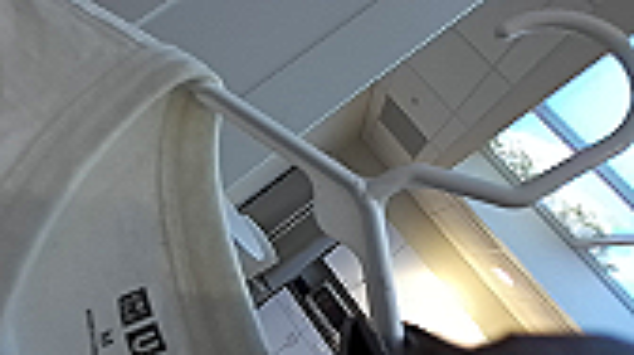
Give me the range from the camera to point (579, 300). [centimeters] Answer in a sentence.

Point (579, 300) appears at a camera distance of 324.7 centimeters.

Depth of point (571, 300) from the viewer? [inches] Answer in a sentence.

Point (571, 300) has a depth from the camera of 127.8 inches.

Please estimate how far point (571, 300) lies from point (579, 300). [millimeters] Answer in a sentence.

The segment joining point (571, 300) and point (579, 300) has a length of 75 millimeters.

